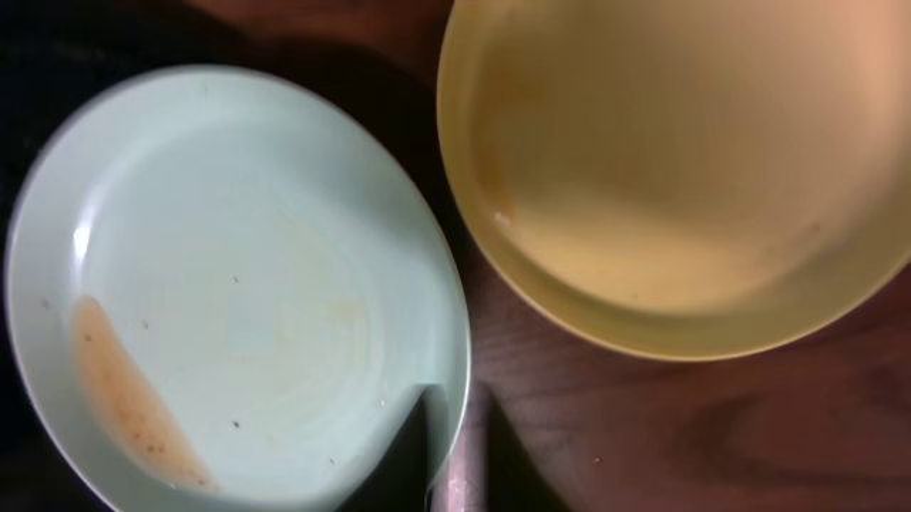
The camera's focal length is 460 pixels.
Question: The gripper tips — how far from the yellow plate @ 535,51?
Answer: Measured at the fingertips, my distance to the yellow plate @ 535,51 is 14.5 centimetres.

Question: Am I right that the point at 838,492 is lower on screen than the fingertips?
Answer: Yes.

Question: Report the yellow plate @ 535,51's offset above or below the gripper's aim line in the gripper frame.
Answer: The TCP, moving up or down in the gripper frame to center on the yellow plate @ 535,51, needs to go 6.8 centimetres up.

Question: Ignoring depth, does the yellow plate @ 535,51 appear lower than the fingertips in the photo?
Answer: No.

